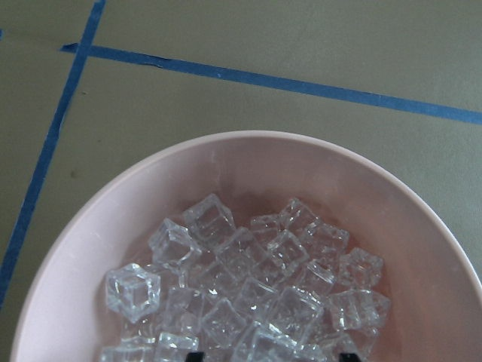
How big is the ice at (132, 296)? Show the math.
Real size ≈ 3.2 cm
Opposite edges: (132, 263), (132, 323)
Size in the image = 323 - 263 = 60 px
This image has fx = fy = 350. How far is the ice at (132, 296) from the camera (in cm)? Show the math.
Depth = focal length * real size / size in the image = 350 * 3.2 / 60 = 18.7 cm
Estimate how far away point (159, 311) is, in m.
0.197
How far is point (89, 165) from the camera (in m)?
0.262
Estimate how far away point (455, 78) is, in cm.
27.6
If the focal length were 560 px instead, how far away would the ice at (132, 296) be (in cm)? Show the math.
Depth = focal length * real size / size in the image = 560 * 3.2 / 60 = 29.9 cm
